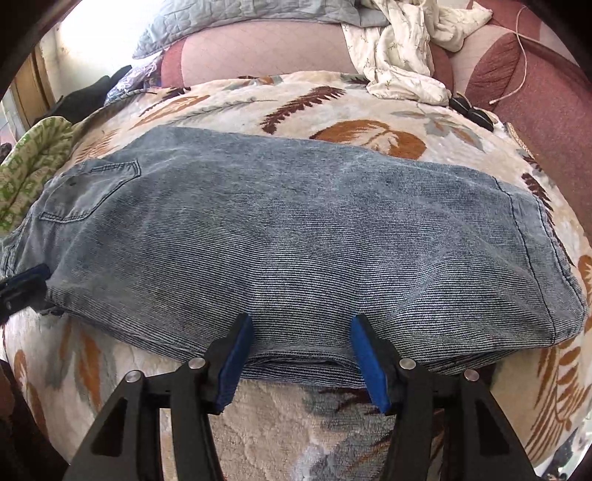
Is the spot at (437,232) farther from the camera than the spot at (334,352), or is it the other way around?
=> the spot at (437,232)
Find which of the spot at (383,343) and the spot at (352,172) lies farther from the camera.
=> the spot at (352,172)
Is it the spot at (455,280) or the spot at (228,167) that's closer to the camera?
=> the spot at (455,280)
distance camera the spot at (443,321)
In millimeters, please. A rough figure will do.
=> 98 mm
